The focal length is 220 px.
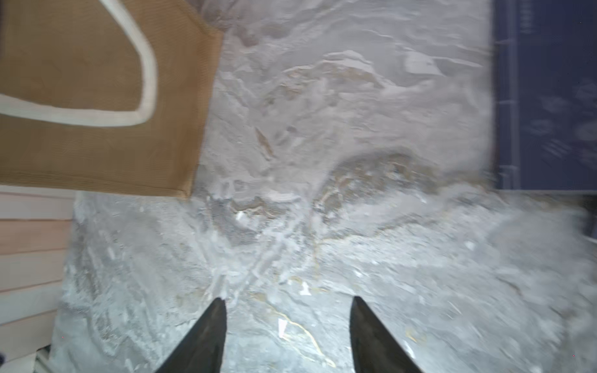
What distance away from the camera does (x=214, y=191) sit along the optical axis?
0.312 m

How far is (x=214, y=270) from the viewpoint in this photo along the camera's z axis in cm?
29.6

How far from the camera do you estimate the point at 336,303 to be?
22.6cm

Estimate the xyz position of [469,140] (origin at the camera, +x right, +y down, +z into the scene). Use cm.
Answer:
(14.9, -3.7, 19.7)

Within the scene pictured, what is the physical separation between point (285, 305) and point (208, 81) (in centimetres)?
31.8

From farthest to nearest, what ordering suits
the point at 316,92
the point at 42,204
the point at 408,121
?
the point at 42,204 > the point at 316,92 > the point at 408,121

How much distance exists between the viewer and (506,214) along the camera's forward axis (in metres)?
0.181

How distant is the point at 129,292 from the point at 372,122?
45.6 cm

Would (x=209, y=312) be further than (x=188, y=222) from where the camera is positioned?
No

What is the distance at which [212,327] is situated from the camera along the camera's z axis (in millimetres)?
76

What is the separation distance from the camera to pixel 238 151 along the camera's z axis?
302 mm

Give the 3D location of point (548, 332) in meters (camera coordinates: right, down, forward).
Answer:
(0.179, 0.098, 0.165)

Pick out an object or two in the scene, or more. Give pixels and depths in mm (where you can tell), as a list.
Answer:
- bag (90, 146): 220 mm
- navy book (556, 95)

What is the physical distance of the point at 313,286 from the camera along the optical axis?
0.238 m

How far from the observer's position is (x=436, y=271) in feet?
0.641

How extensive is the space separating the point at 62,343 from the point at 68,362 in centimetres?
4.5

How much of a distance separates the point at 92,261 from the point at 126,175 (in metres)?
0.316
